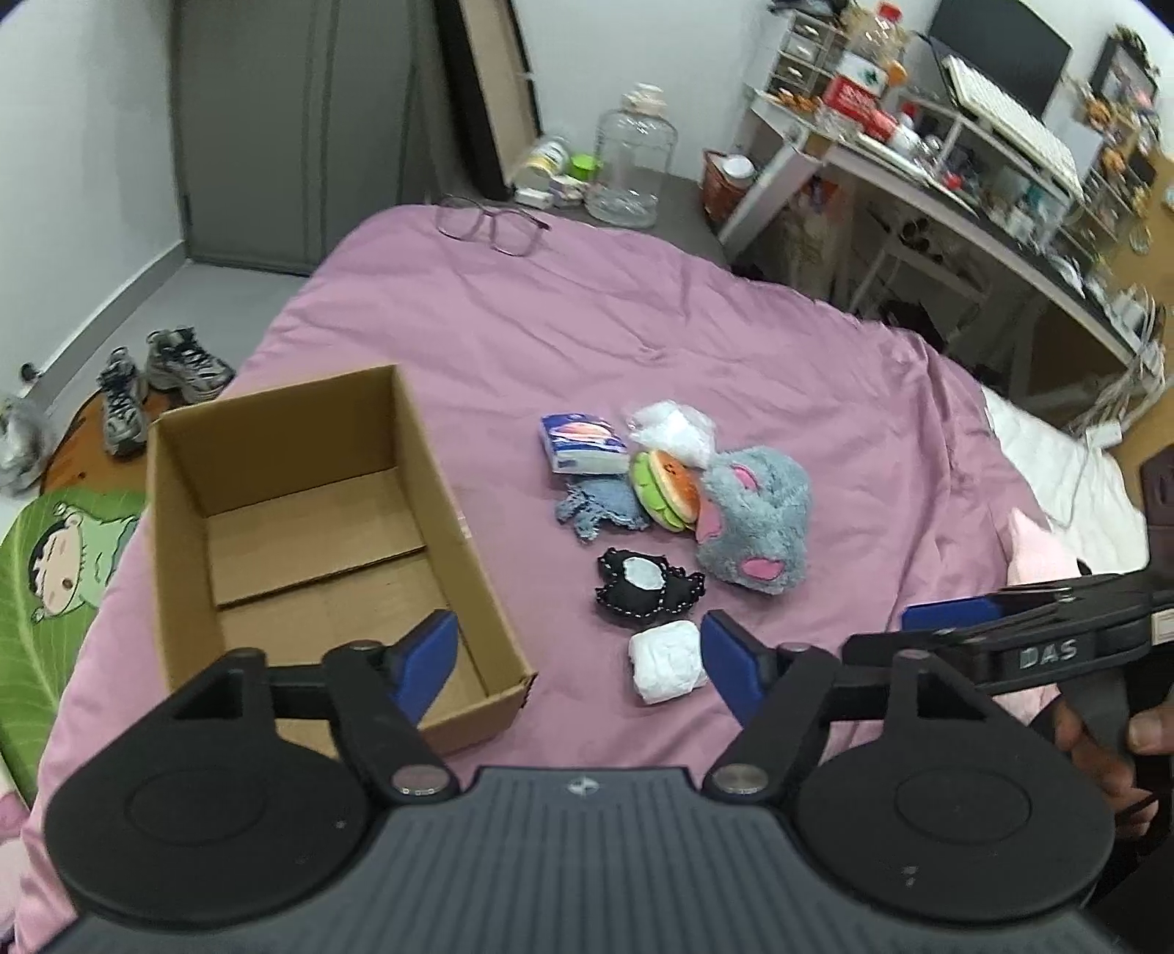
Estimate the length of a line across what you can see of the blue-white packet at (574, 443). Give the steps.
Physical size ~ 5.7 cm
Edges: (542, 442), (626, 447)
Apparent size = sqrt((626 - 542)**2 + (447 - 442)**2) = 84 px
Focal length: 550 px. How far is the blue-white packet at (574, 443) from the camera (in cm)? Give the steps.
Depth = focal length * physical size / apparent size = 550 * 5.7 / 84 = 37.3 cm
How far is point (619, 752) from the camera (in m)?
0.28
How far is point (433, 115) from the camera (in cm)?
60.4
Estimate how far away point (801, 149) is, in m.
0.54
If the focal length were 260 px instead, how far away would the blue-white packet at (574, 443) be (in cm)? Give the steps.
Depth = focal length * physical size / apparent size = 260 * 5.7 / 84 = 17.6 cm
